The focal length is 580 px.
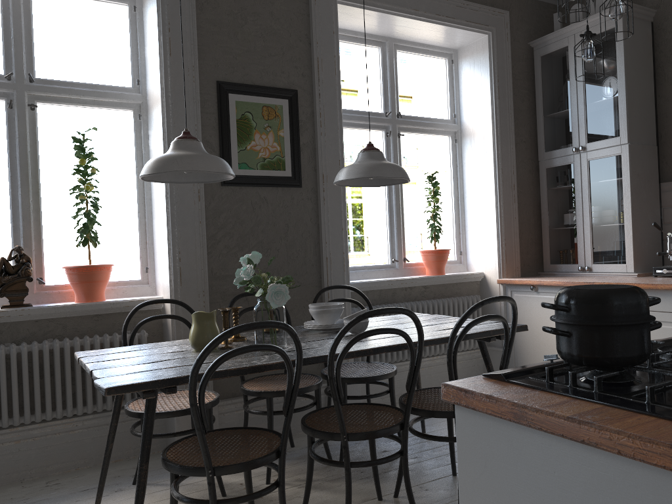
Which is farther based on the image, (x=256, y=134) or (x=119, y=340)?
(x=256, y=134)

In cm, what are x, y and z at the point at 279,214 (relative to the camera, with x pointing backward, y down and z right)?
(-360, -23, -51)

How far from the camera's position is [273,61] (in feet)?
11.8

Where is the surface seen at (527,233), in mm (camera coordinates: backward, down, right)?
(-4730, -152, 1352)

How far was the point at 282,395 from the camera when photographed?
2.88m

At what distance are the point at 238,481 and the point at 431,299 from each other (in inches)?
80.8

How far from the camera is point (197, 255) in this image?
331 cm

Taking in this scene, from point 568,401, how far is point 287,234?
279 centimetres

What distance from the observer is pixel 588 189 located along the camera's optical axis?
433cm

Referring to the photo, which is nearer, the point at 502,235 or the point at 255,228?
the point at 255,228

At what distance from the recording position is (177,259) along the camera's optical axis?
326cm

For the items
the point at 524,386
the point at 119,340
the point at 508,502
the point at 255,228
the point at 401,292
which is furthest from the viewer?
the point at 401,292

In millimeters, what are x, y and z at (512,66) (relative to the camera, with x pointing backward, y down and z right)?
(-4681, -1493, 1217)

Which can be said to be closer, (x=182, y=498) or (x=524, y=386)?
(x=524, y=386)

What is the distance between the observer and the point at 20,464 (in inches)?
119

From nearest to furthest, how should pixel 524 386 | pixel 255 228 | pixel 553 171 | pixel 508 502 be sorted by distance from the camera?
1. pixel 508 502
2. pixel 524 386
3. pixel 255 228
4. pixel 553 171

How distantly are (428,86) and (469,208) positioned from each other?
501 cm

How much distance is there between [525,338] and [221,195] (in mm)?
2448

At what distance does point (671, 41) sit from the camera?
13.7 feet

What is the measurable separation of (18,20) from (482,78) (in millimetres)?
3185

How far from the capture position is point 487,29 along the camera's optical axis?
452 cm

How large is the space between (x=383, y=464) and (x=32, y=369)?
1.92 metres

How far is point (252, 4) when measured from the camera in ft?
11.6
